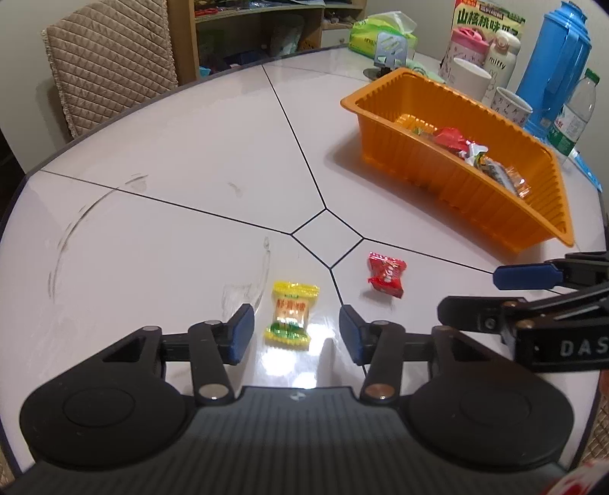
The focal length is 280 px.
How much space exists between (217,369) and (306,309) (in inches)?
4.87

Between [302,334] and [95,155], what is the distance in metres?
0.34

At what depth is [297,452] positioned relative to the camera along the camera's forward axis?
4.2 centimetres

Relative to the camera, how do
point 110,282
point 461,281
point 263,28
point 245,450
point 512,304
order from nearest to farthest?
point 245,450 → point 512,304 → point 110,282 → point 461,281 → point 263,28

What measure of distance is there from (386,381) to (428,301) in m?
0.17

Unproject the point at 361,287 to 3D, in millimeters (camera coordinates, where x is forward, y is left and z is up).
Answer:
(216, -50, -37)

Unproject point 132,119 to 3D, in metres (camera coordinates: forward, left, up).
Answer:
(0.347, 0.248, 0.182)

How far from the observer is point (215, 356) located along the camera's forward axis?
7.7cm

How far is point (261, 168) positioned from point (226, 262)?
11.5 cm

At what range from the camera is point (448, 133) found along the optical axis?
0.31m

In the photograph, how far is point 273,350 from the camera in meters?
0.18

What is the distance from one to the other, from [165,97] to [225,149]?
204 mm

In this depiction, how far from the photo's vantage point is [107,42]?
1.921ft

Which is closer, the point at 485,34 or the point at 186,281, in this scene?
the point at 186,281

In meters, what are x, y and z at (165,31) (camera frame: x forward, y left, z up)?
(0.694, 0.448, 0.713)

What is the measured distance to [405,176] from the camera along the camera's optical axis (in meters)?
0.29

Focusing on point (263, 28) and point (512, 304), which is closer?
point (512, 304)

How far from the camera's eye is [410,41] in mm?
497

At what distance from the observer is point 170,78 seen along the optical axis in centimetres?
83.1

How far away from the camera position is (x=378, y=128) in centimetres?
25.2

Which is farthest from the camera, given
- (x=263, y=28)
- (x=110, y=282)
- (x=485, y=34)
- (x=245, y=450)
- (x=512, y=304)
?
(x=263, y=28)

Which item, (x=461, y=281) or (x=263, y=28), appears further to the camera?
(x=263, y=28)

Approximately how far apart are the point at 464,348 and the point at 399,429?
4.5 cm
